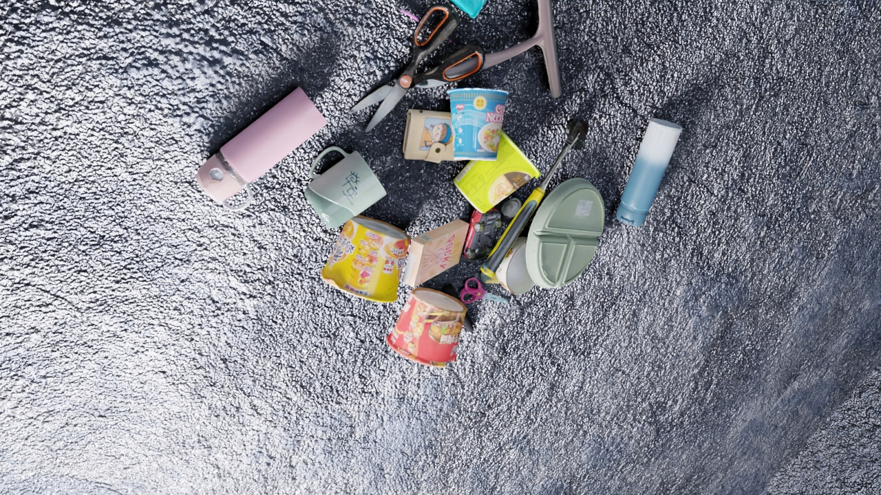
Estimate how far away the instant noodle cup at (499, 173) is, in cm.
109.1
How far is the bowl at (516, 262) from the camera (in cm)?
122.7
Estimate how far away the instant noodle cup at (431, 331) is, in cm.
118.0
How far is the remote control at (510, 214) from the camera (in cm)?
119.6
